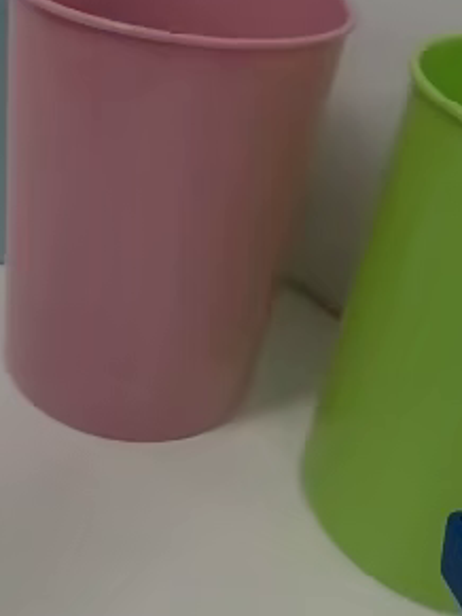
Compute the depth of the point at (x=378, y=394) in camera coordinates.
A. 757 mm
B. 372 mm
B
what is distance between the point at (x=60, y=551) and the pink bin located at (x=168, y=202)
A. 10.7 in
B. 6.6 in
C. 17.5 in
B
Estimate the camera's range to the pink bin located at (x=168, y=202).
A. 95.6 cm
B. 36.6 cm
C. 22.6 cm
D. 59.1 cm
B
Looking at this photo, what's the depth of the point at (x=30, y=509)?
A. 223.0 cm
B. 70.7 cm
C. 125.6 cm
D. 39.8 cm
D
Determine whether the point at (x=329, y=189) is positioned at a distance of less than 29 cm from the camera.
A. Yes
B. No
B
